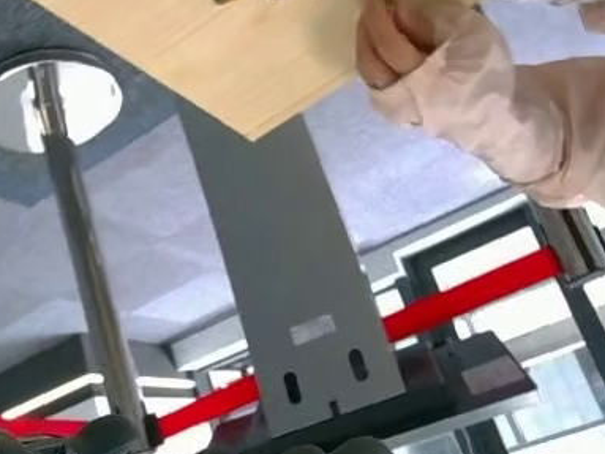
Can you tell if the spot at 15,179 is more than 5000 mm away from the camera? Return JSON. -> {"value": false}
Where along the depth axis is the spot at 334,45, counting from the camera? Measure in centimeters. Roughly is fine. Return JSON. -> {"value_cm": 59}
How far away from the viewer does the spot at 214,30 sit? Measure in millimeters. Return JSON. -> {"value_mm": 521}
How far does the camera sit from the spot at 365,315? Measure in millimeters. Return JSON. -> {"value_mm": 1027}
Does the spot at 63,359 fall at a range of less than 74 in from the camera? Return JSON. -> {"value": false}
